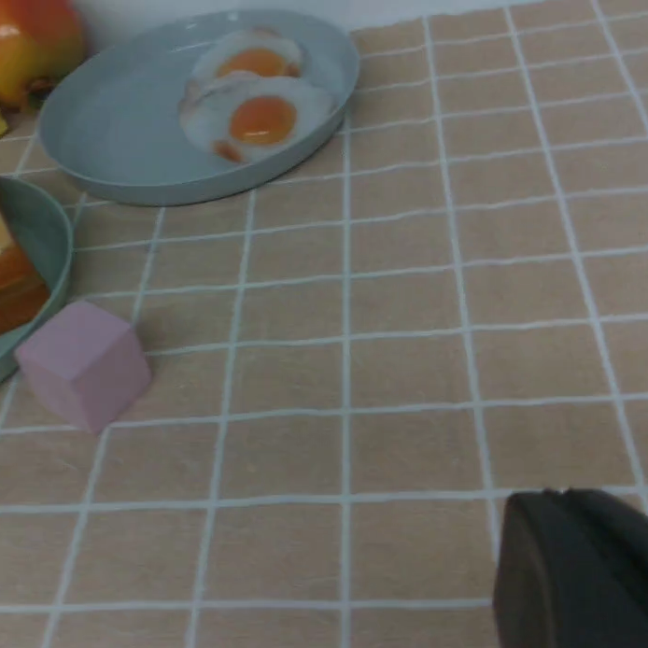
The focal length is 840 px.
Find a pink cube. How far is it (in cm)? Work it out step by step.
Pixel: (81, 360)
Opposite edges: (48, 321), (125, 408)
Apparent size = √((125 − 48)² + (408 − 321)²) = 116 px
Actual size ≈ 4.7 cm
Depth = focal length × actual size / apparent size = 840 × 4.7 / 116 = 34.0 cm
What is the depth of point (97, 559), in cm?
29.8
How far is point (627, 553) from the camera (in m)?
0.090
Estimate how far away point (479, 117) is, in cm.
44.5
